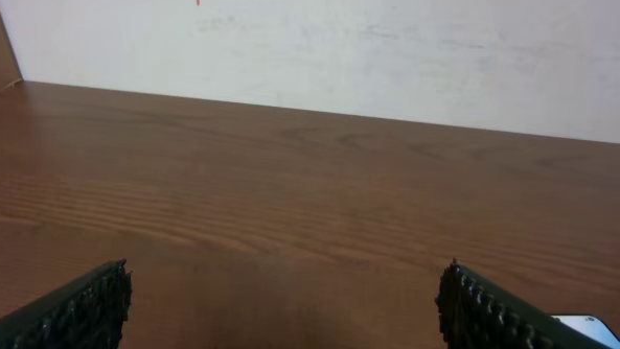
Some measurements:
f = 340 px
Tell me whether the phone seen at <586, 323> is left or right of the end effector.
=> Easy: right.
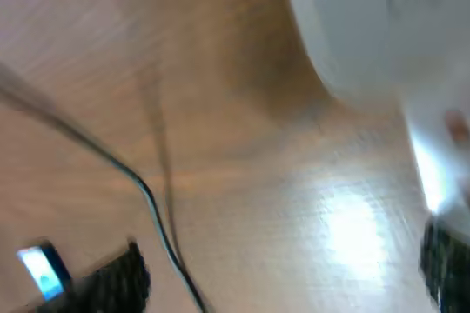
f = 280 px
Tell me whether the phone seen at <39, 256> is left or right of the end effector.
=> Easy: left.
